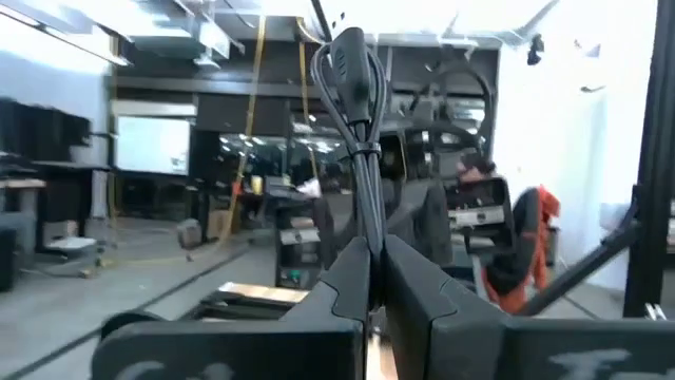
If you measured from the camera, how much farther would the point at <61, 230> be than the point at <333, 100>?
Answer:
I'd say 342 centimeters.
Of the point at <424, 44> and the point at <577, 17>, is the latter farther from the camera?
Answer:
No
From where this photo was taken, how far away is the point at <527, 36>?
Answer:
Close to 415 centimeters.
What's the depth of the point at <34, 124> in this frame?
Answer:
335 centimeters or so.
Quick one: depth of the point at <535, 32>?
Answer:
408 centimeters or so.
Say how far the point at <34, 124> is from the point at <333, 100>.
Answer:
Just about 447 centimeters.
